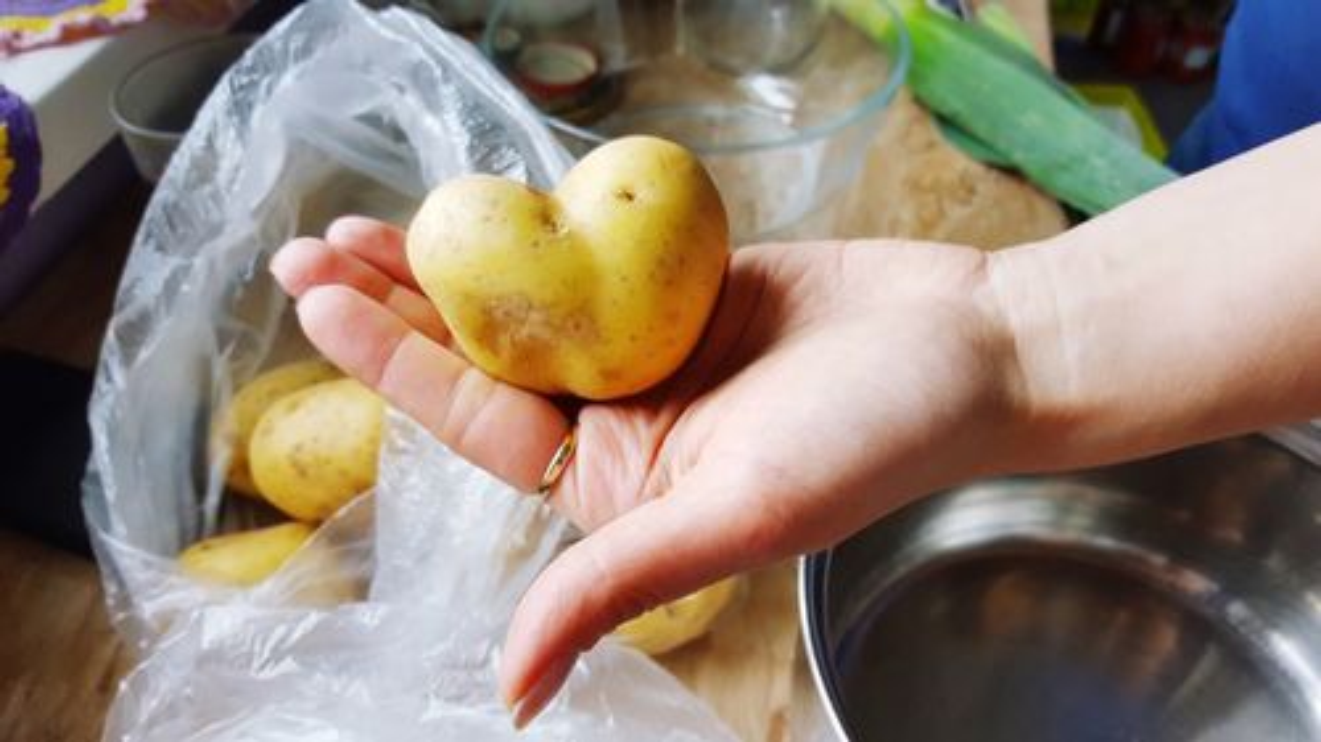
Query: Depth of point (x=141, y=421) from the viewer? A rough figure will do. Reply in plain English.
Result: The estimated depth of point (x=141, y=421) from the camera is 0.45 m.
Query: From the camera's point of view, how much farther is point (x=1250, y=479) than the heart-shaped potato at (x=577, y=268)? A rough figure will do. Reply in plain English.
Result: The difference in camera distance, point (x=1250, y=479) minus the heart-shaped potato at (x=577, y=268), is 0.10 m.
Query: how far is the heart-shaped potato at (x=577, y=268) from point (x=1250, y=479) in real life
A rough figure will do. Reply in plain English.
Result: In the real scene, point (x=1250, y=479) and the heart-shaped potato at (x=577, y=268) are separated by 0.22 m, point to point.
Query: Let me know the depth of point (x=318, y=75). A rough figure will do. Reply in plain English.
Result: The camera sees point (x=318, y=75) at a depth of 0.46 m.
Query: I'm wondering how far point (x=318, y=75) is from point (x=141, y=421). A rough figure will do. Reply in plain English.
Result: Taking depth into account, point (x=141, y=421) and point (x=318, y=75) are 0.11 m apart.
